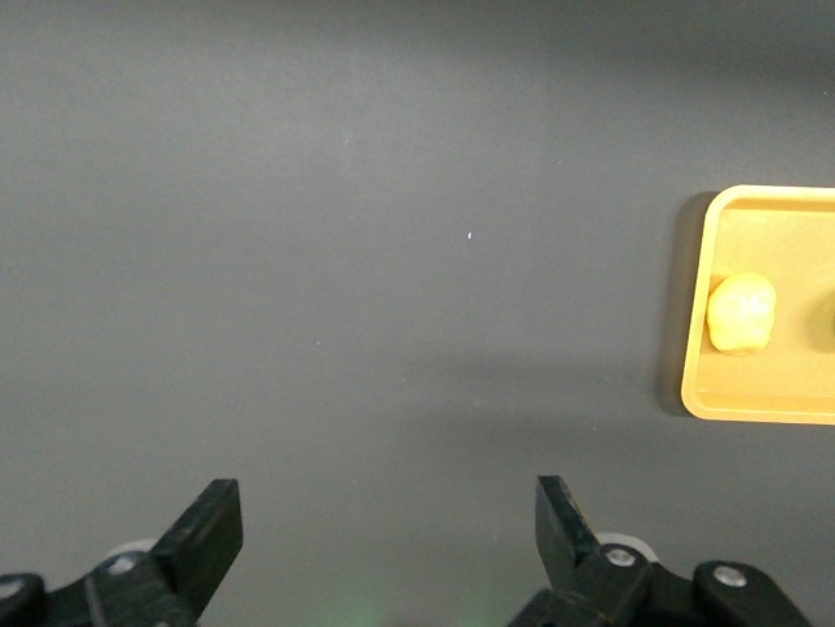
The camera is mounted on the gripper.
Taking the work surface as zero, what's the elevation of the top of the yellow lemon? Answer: It reaches 5.5 cm.
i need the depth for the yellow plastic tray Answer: The depth is 56.6 cm.
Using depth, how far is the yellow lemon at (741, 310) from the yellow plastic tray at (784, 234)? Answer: ~11.6 cm
